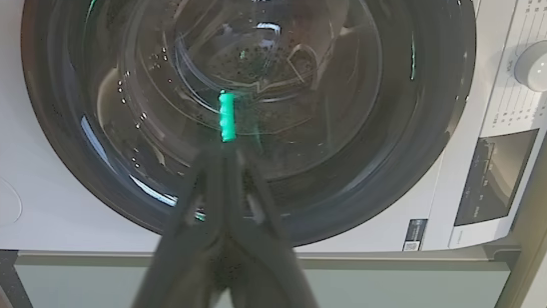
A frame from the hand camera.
point (142, 218) z distance from camera (mm) = 631
range to point (348, 33) (mm) = 537
farthest of point (119, 153) and point (342, 264) = point (342, 264)
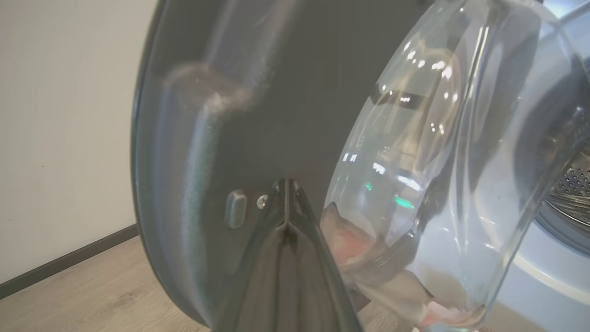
point (516, 300) z distance from camera (mm) = 406
range to point (523, 287) (mm) = 389
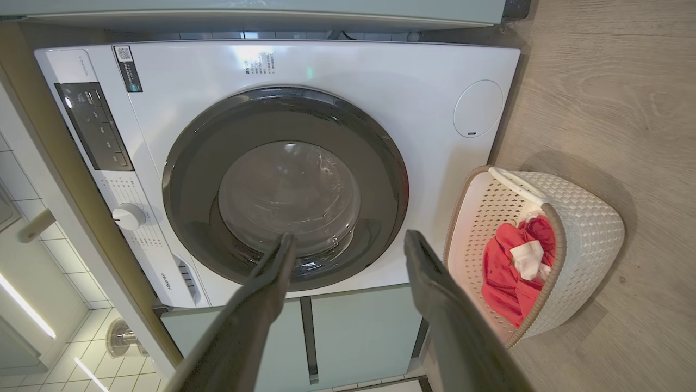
point (432, 79) z distance from camera (mm) = 491
range to point (227, 224) (mm) = 579
